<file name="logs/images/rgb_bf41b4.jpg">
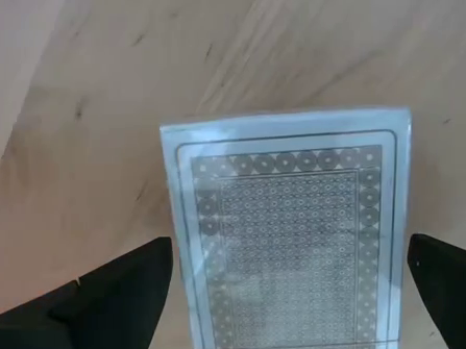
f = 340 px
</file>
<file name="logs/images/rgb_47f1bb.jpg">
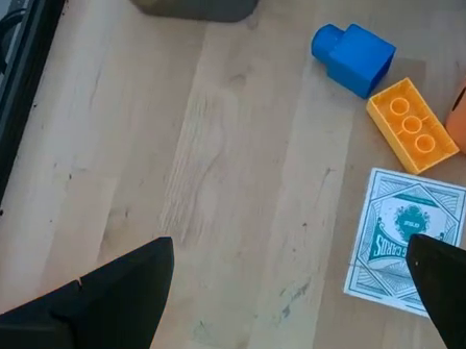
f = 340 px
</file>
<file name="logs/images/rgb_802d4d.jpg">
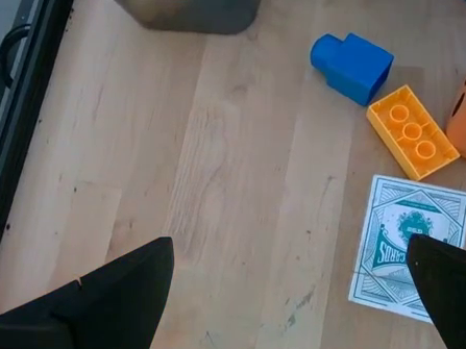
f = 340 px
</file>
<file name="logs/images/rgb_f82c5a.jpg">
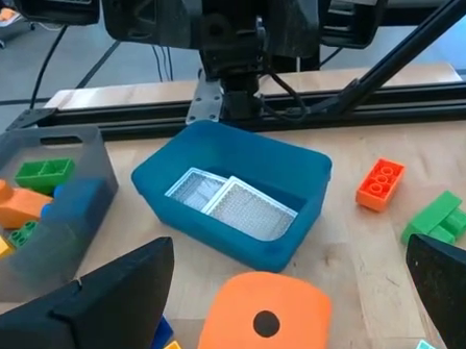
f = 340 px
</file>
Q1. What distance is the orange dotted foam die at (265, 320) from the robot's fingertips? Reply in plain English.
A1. The orange dotted foam die at (265, 320) is located 0.127 meters from the end effector's fingertips.

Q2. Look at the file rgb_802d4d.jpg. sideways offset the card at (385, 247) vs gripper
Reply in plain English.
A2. The lateral offset of the card at (385, 247) from the gripper fingertips is 0.077 meters right.

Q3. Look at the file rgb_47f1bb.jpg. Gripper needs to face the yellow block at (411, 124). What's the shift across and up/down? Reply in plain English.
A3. Lining the jaws up with the yellow block at (411, 124) requires a translation of 0.100 meters right and 0.016 meters up.

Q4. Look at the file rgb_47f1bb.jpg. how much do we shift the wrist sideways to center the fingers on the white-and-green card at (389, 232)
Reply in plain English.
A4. Compared with the fingertips, the white-and-green card at (389, 232) sits off to the side by 0.080 meters right.

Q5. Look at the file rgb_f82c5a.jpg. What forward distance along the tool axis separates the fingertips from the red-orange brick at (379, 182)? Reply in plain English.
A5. Ignoring sideways offset, the red-orange brick at (379, 182) is ahead of the fingertips along the approach axis by 0.258 meters.

